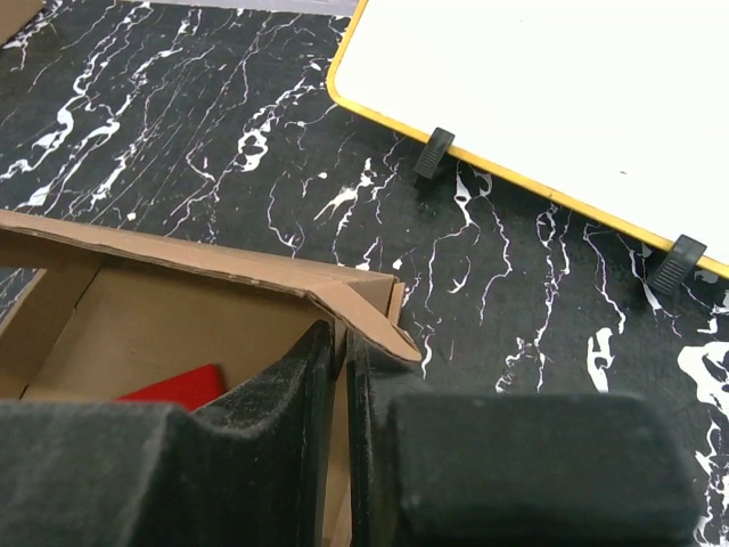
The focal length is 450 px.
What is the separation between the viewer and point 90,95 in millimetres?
382

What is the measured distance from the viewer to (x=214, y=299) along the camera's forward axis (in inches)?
10.73

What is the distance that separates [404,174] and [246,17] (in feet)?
0.834

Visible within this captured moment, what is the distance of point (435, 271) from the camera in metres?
0.271

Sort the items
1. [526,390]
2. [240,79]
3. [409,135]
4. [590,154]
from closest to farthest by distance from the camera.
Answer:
[526,390] → [590,154] → [409,135] → [240,79]

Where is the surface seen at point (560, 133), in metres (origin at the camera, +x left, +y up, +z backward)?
(-0.114, 0.084, -0.259)

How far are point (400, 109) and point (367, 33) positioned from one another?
6.0 cm

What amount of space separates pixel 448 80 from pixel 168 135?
21.8 centimetres

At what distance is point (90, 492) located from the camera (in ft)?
0.110

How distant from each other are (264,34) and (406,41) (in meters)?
0.179

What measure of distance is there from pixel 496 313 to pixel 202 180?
22.3 centimetres

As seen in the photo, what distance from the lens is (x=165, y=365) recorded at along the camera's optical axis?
266 mm

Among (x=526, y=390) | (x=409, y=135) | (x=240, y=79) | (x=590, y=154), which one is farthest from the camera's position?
(x=240, y=79)

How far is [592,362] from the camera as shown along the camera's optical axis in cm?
23.6

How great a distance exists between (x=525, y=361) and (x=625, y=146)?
0.433 feet

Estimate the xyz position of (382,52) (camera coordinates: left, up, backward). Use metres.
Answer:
(-0.011, 0.152, -0.301)

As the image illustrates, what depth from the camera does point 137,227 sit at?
30.5 cm

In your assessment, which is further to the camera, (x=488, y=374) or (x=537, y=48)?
(x=537, y=48)

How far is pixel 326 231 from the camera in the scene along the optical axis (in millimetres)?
292

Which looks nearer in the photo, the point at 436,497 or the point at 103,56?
the point at 436,497

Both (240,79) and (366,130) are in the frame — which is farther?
(240,79)

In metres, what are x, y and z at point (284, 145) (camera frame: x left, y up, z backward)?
(0.061, 0.099, -0.335)

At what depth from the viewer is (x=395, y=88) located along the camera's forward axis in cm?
29.7
